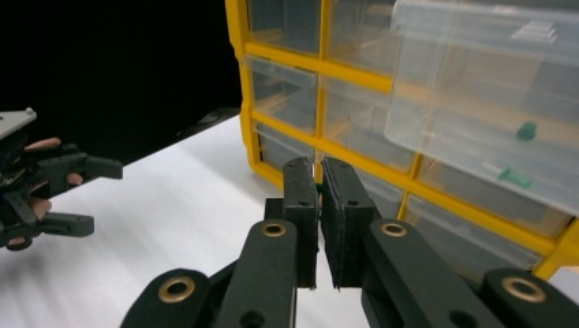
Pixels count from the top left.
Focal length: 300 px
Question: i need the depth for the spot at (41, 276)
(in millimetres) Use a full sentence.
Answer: The distance between the lens and the spot at (41, 276) is 360 millimetres.

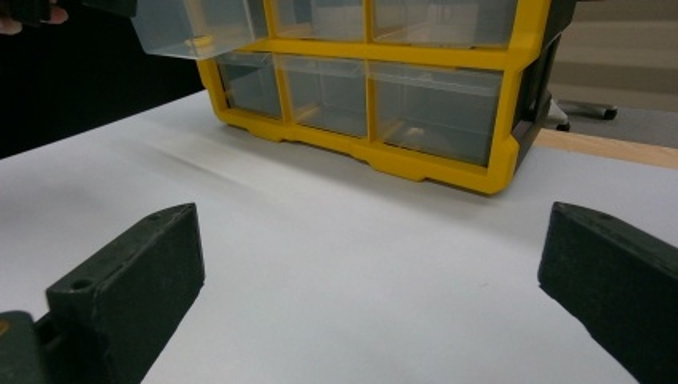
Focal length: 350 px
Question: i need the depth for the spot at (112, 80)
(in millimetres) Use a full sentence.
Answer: The distance between the lens and the spot at (112, 80) is 1113 millimetres.

